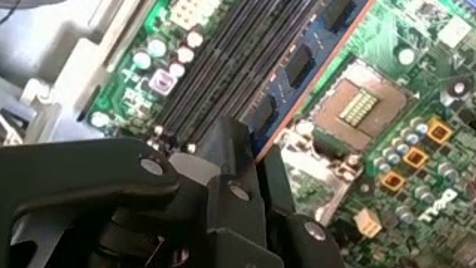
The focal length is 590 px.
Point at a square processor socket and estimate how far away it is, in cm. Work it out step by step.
Pixel: (362, 106)
Opposite edges: (338, 138), (382, 78)
Span in the image = √((382 − 338)² + (138 − 78)²) = 74 px
Real span ≈ 3.9 cm
Distance = focal length × real span / span in the image = 590 × 3.9 / 74 = 31.1 cm
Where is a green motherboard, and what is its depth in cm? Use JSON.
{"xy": [442, 128], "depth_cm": 31.7}
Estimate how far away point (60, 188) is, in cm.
9.0
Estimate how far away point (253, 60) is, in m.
0.291
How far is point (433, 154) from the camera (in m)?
0.331
